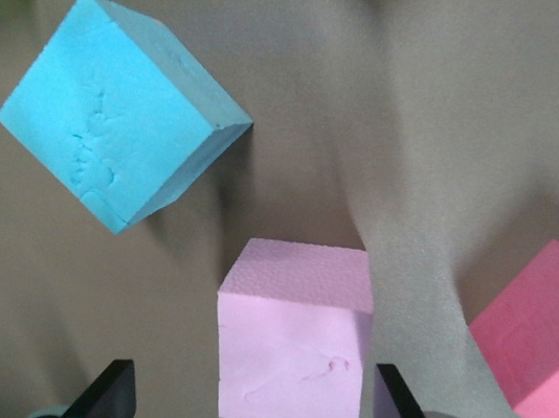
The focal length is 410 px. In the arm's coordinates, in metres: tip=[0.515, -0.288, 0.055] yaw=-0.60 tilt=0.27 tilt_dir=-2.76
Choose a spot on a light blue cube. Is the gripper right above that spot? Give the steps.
Light blue cube: pixel (115, 107)
Going straight down, the gripper lands at: (256, 381)
Gap right in the image ~ -0.046 m
Gap up in the image ~ 0.109 m
Image right, in the arm's axes = (cos(yaw), sin(yaw)) = (cos(-0.60), sin(-0.60)) = (0.825, -0.565)
Image up, in the arm's axes = (-sin(yaw), cos(yaw)) = (0.565, 0.825)
Move = gap right * image right + gap up * image up = -0.046 * (0.825, -0.565) + 0.109 * (0.565, 0.825) = (0.024, 0.116) m
New position = tip + move = (0.515, -0.288) + (0.024, 0.116) = (0.539, -0.172) m
Length of the move = sqrt(0.024**2 + 0.116**2) = 0.118 m
Lined up (within 0.02 m)? 0.118 >= 0.02, so no
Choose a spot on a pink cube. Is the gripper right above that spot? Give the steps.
Pink cube: pixel (296, 342)
Going straight down, the gripper lands at: (256, 381)
Gap right in the image ~ 0.017 m
Gap up in the image ~ 0.020 m
Image right, in the arm's axes = (cos(yaw), sin(yaw)) = (cos(-0.60), sin(-0.60)) = (0.825, -0.565)
Image up, in the arm's axes = (-sin(yaw), cos(yaw)) = (0.565, 0.825)
Move = gap right * image right + gap up * image up = 0.017 * (0.825, -0.565) + 0.020 * (0.565, 0.825) = (0.025, 0.007) m
New position = tip + move = (0.515, -0.288) + (0.025, 0.007) = (0.540, -0.281) m
Length of the move = sqrt(0.025**2 + 0.007**2) = 0.026 m
Lined up (within 0.02 m)? 0.026 >= 0.02, so no
